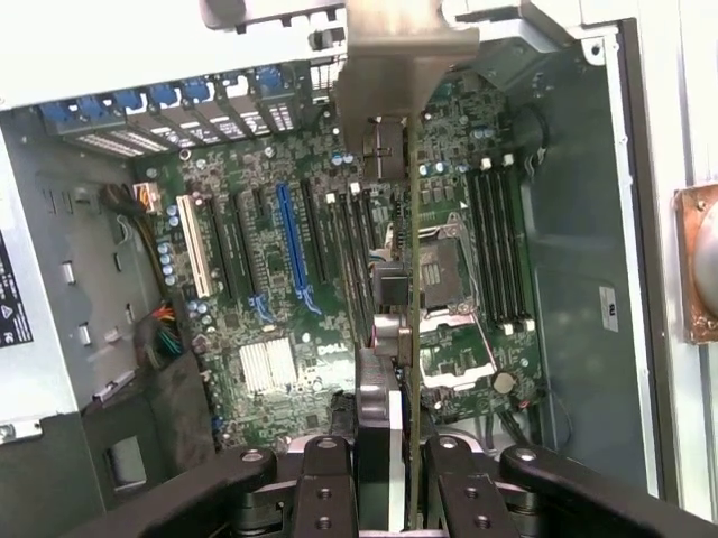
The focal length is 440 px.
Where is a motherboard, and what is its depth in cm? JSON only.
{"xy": [273, 224], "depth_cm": 38.2}
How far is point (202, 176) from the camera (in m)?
0.374
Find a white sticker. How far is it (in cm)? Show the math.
Location: (609, 311)
Edges: (606, 287), (611, 330)
Apparent size = sqrt((611 - 606)**2 + (330 - 287)**2) = 43 px
Actual size ~ 2.8 cm
Distance = focal length * actual size / apparent size = 440 * 2.8 / 43 = 28.7 cm
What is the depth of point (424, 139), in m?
0.383
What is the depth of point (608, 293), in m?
0.284
